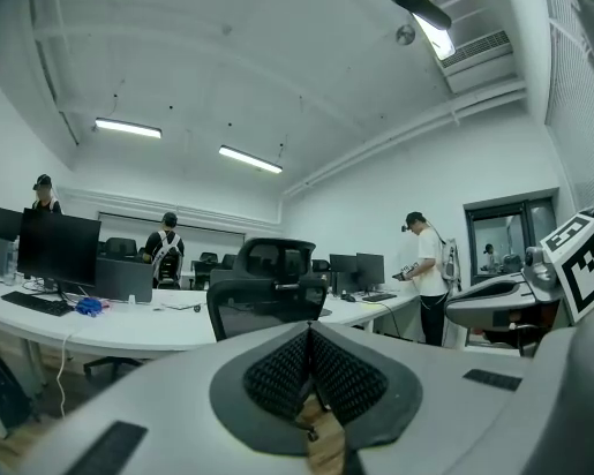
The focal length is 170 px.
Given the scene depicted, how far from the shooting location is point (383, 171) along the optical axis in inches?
99.89

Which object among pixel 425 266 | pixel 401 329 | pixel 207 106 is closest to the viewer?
pixel 425 266

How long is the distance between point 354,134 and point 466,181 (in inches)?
80.59

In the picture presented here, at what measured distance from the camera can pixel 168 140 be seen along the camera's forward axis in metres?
2.97

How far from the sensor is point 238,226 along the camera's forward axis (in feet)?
13.29

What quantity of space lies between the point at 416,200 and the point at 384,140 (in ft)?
3.40

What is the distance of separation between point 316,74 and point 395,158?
170.3 centimetres

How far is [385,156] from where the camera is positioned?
99.28 inches

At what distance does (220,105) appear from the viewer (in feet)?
7.82

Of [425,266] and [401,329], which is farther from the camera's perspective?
[401,329]

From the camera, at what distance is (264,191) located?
14.743 feet

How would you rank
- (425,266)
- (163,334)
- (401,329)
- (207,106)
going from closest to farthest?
(163,334) < (425,266) < (401,329) < (207,106)

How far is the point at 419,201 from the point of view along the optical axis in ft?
6.67

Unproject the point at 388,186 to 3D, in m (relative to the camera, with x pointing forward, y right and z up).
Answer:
(2.444, 1.410, 0.804)

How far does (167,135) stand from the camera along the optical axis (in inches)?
112.34

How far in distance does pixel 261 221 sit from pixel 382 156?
308.0cm

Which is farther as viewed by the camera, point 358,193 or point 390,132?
point 358,193

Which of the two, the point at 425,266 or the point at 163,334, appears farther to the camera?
the point at 425,266

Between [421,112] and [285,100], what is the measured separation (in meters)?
2.15

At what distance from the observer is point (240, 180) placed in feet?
13.60

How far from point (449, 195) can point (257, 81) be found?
3.02 m

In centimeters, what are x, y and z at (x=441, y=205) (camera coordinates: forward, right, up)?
(178.6, 182.0, 40.5)

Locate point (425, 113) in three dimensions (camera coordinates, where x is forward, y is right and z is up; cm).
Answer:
(168.9, 168.9, 167.4)
